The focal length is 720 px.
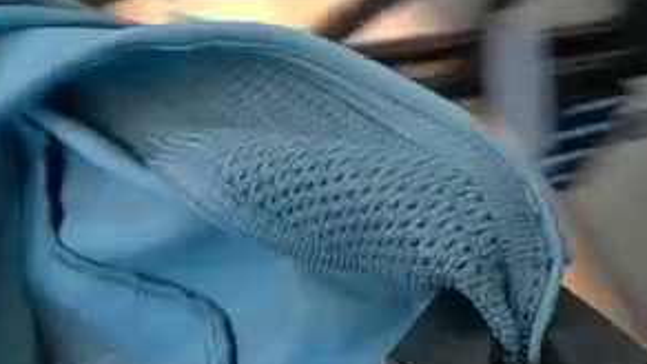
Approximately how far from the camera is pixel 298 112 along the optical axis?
114 millimetres

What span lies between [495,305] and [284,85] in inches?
1.95

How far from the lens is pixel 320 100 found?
0.112m

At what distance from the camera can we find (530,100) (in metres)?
0.633

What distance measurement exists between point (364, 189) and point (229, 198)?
23 mm

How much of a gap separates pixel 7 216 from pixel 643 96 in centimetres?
76.5

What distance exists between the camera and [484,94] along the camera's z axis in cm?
68.7

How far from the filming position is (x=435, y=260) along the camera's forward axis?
0.310 feet

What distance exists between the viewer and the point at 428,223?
0.097 m

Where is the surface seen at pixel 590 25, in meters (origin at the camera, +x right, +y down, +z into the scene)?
(0.306, -0.180, 0.786)

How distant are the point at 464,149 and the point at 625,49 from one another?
0.753 m

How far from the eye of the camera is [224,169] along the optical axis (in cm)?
11.5

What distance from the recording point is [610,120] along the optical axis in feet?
2.597

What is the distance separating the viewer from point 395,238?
3.85 inches

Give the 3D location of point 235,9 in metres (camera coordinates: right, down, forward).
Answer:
(-0.081, -0.166, 0.715)

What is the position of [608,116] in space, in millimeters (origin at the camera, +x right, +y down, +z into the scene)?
(326, -75, 783)
